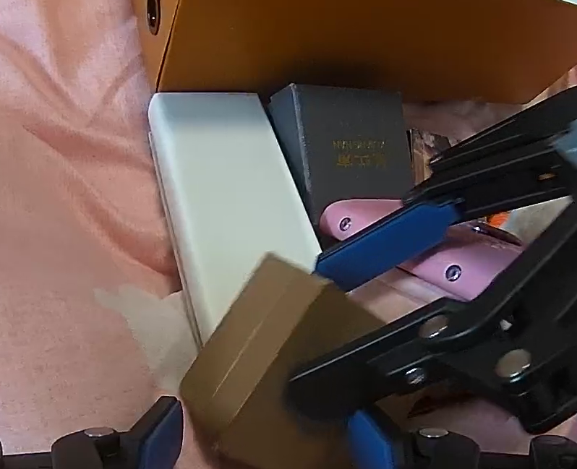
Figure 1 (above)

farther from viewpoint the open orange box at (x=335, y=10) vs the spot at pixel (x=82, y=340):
the open orange box at (x=335, y=10)
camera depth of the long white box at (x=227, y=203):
243 millimetres
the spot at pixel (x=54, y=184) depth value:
231 millimetres
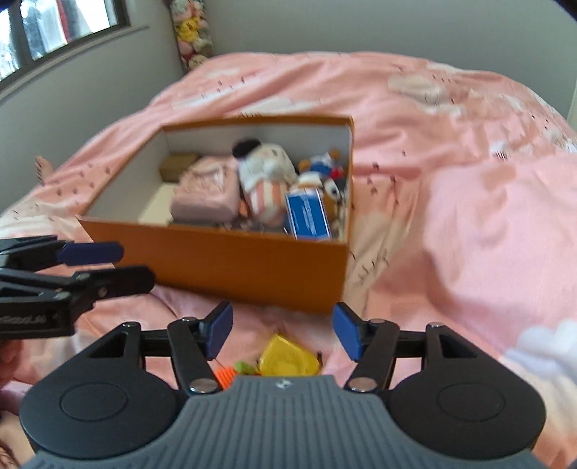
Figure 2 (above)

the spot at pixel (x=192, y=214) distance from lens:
335 millimetres
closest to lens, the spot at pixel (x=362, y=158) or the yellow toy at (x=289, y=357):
the yellow toy at (x=289, y=357)
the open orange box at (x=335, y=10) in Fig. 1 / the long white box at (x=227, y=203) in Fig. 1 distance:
106 millimetres
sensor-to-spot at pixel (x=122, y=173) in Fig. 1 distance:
263 millimetres
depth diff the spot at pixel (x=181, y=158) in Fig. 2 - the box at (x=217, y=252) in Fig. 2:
172 millimetres
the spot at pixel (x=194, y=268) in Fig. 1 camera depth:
220 millimetres
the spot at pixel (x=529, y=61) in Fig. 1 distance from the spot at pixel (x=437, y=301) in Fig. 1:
269 millimetres
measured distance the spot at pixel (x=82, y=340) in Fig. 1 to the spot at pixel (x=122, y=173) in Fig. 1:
134 millimetres
